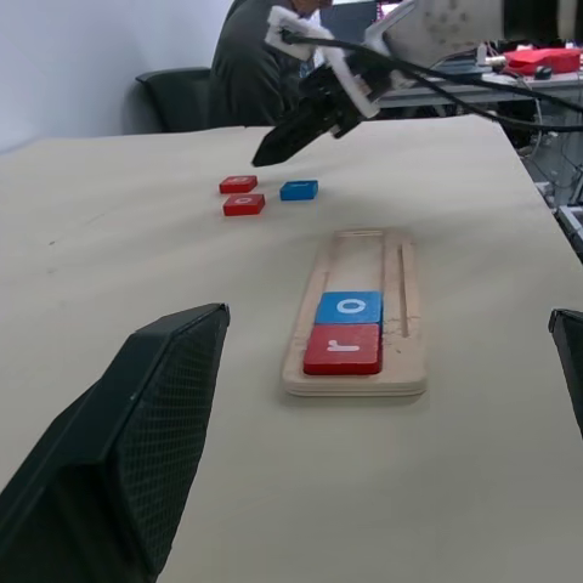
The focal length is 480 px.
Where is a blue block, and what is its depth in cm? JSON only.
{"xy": [339, 306], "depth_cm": 24.0}
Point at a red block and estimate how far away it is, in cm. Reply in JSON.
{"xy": [339, 351], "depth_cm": 20.8}
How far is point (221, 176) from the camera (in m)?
0.517
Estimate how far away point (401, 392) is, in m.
0.200
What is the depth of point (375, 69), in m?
0.360
